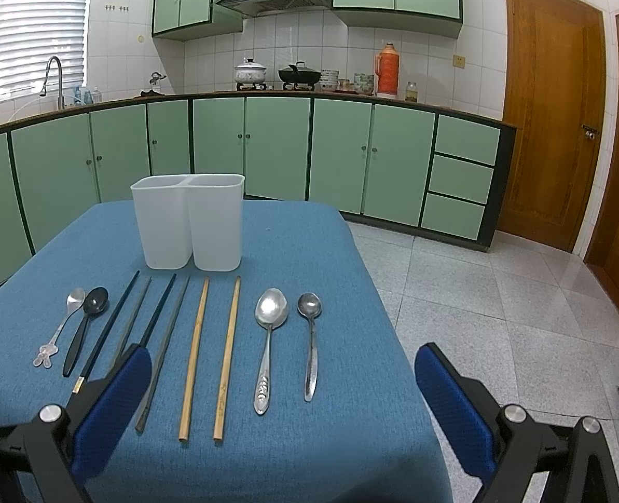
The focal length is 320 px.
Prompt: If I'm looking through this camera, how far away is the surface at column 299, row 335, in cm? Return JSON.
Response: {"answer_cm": 32.9}

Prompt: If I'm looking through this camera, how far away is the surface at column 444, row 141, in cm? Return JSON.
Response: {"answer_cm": 158.6}

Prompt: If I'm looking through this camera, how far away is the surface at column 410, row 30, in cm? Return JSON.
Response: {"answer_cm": 175.0}

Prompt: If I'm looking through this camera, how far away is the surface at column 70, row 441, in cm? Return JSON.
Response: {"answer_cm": 5.3}

